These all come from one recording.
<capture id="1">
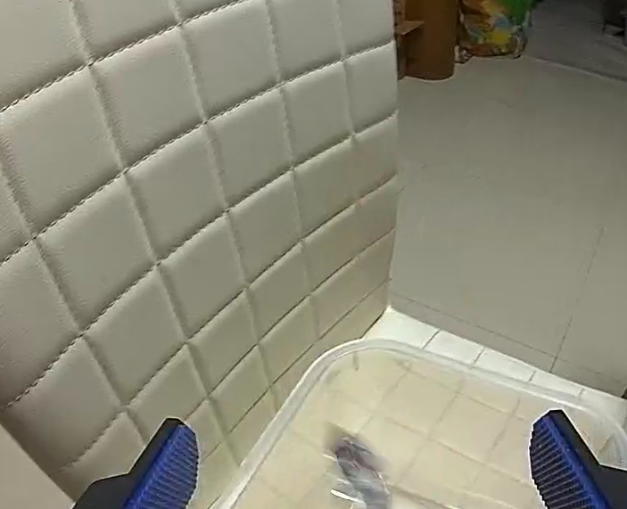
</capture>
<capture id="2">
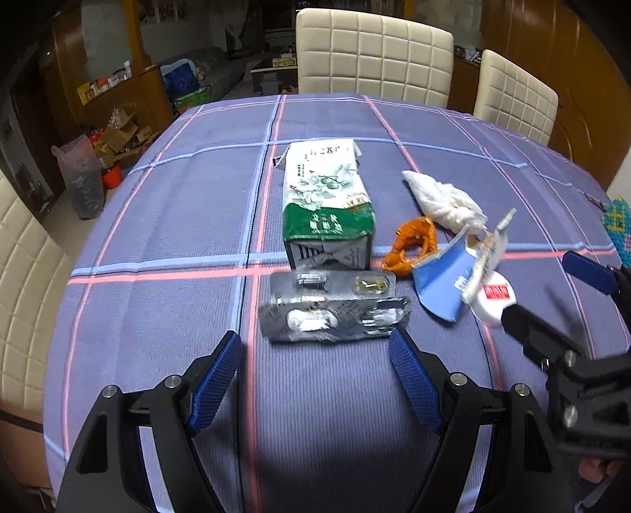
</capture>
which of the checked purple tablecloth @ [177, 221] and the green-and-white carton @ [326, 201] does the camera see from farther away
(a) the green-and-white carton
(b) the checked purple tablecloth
(b)
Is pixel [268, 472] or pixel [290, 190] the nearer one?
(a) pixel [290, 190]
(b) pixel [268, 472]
(b)
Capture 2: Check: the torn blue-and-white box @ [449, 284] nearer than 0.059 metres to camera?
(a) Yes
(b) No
(b)
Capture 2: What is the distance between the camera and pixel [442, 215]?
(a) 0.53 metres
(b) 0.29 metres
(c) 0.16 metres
(c)
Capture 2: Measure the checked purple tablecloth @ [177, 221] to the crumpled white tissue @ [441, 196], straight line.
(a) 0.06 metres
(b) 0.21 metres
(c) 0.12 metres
(b)
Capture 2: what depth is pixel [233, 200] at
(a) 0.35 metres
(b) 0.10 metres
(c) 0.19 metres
(c)
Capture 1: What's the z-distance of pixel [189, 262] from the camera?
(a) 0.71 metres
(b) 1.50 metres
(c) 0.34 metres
(c)
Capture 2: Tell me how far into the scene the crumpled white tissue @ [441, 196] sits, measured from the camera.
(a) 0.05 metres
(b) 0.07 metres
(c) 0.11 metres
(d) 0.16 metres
(d)
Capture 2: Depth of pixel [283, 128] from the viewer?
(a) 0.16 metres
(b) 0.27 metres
(b)
